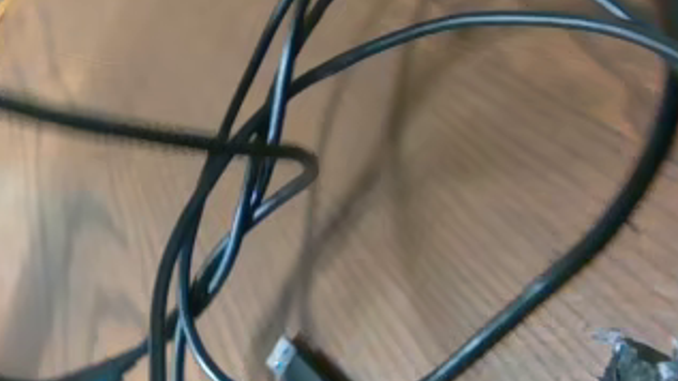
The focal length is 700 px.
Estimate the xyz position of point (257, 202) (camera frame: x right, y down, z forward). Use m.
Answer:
(-0.031, 0.004, 0.262)

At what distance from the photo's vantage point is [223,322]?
283 mm

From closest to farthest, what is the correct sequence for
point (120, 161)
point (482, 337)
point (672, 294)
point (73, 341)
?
1. point (672, 294)
2. point (482, 337)
3. point (73, 341)
4. point (120, 161)

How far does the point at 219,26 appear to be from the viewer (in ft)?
1.242

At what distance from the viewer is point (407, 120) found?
0.250 m

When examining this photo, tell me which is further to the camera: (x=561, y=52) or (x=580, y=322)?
(x=561, y=52)

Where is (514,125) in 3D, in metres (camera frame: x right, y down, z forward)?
(0.052, -0.020, 0.218)

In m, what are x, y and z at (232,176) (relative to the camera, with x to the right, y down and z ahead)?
(-0.050, -0.006, 0.317)

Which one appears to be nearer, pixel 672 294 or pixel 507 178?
pixel 672 294

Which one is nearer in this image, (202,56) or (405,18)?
(405,18)

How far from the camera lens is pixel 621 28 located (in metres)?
0.194

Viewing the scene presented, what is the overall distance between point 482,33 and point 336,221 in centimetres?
8.3

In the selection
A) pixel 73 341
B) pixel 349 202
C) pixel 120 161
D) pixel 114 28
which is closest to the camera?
pixel 349 202

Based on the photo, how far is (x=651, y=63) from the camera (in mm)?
195

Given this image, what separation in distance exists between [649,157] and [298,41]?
111 millimetres

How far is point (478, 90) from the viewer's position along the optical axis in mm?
233

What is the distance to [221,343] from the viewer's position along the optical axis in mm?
279

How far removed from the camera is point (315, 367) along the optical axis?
238mm

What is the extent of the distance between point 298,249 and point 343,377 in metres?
0.056

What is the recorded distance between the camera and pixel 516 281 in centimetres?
20.0

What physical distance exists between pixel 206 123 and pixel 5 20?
0.570 metres

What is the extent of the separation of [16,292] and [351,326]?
0.318 metres
